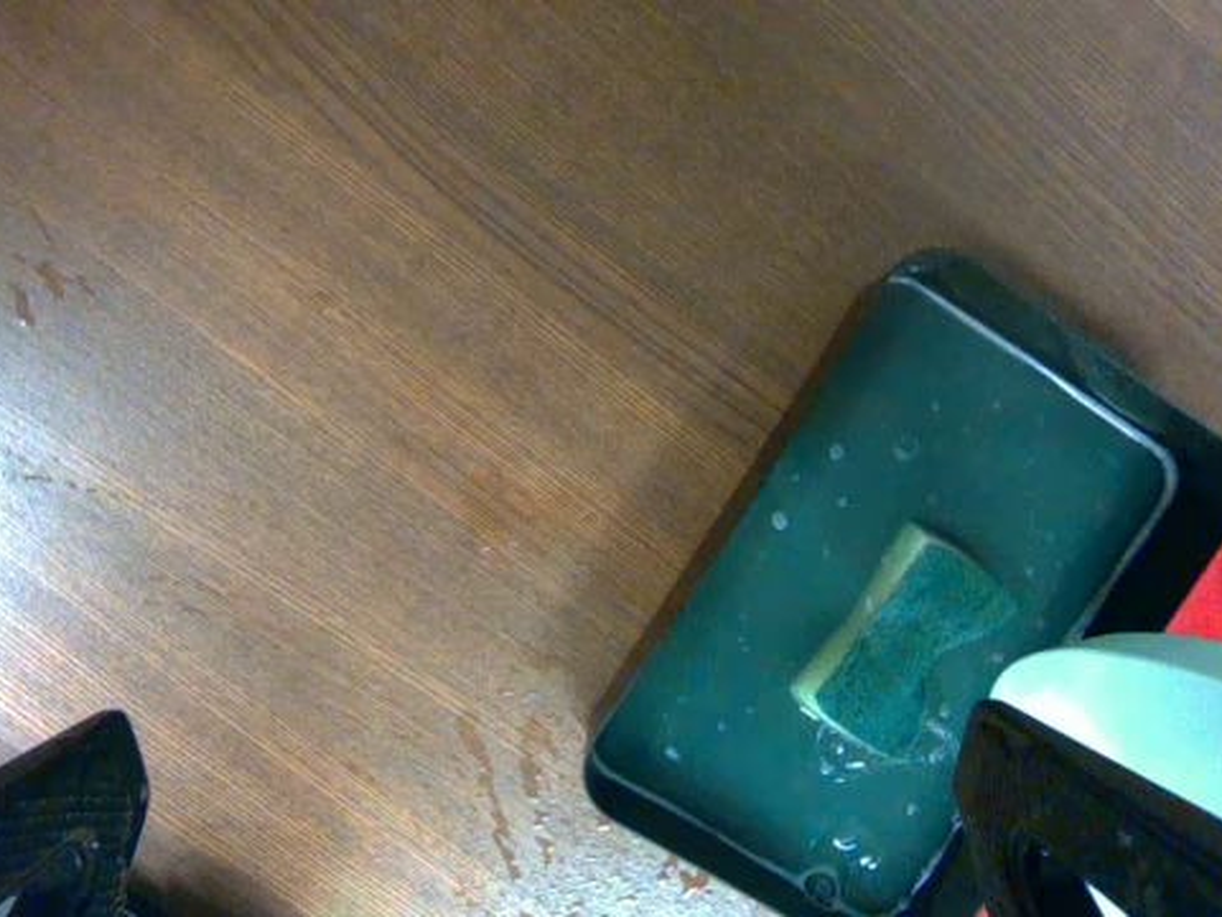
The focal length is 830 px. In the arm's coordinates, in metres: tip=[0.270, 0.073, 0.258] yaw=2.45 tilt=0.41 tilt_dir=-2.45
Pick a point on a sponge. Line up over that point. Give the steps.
Sponge: at (905, 645)
Going straight down, the gripper lands at: (504, 500)
Error right in the picture ≈ 0.175 m
Error up in the picture ≈ -0.062 m
Picture right, in the arm's axes = (cos(yaw), sin(yaw)) = (cos(2.45), sin(2.45)) = (-0.770, 0.638)
Picture up, in the arm's axes = (-sin(yaw), cos(yaw)) = (-0.638, -0.770)
Move = error right · picture right + error up · picture up = 0.175 · (-0.770, 0.638) + (-0.062) · (-0.638, -0.770) = (-0.095, 0.159) m
Goal = tip + move = (0.270, 0.073) + (-0.095, 0.159) = (0.175, 0.232) m
Length of the move = √((-0.095)² + 0.159²) = 0.185 m
Lined up already (within 0.02 m)? 0.185 ≥ 0.02, so no
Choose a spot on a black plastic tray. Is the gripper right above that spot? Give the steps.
Black plastic tray: at (938, 485)
Going straight down, the gripper lands at: (504, 500)
Error right in the picture ≈ 0.196 m
Error up in the picture ≈ 0.008 m
Picture right, in the arm's axes = (cos(yaw), sin(yaw)) = (cos(2.45), sin(2.45)) = (-0.770, 0.638)
Picture up, in the arm's axes = (-sin(yaw), cos(yaw)) = (-0.638, -0.770)
Move = error right · picture right + error up · picture up = 0.196 · (-0.770, 0.638) + 0.008 · (-0.638, -0.770) = (-0.156, 0.119) m
Goal = tip + move = (0.270, 0.073) + (-0.156, 0.119) = (0.114, 0.192) m
Length of the move = √((-0.156)² + 0.119²) = 0.196 m
Lined up (within 0.02 m)? 0.196 ≥ 0.02, so no
